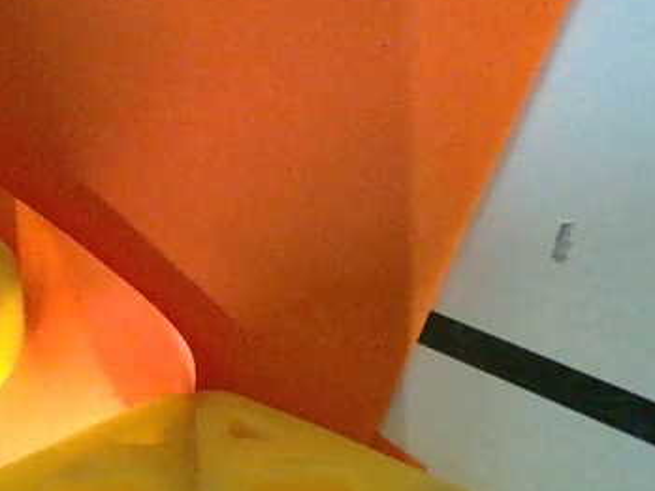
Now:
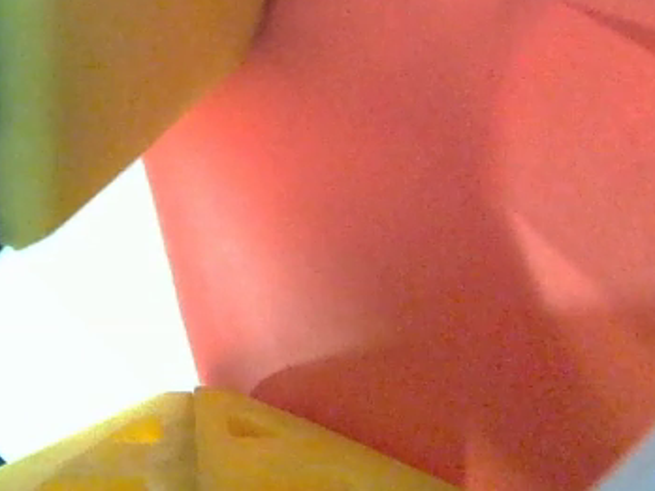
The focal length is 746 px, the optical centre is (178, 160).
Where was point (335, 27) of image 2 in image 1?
[108, 308]
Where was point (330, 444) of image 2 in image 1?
on the gripper
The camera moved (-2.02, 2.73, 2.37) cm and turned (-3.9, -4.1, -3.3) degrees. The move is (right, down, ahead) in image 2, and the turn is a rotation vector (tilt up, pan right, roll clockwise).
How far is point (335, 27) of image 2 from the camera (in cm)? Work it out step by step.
Same point in image 1: (108, 308)
Lens distortion: small
Corrected for the turn = (108, 308) rotated by (3.9, 4.1, 3.3) degrees = (155, 253)
Disparity in y = 253 - 27 = 226 px
Pixels from centre = 253 - 160 = 93 px
Depth = (focal length × move down - pixels from centre × move ahead) / disparity = (746 × 2.73 - 93 × 2.37) / 226 = (2036.58 - 220.41) / 226 = 1816.17 / 226 = 8.0 cm
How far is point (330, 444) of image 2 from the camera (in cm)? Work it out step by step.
Same point in image 1: it moves with the camera, so can't triangulate
Depth ≈ 7.4 cm
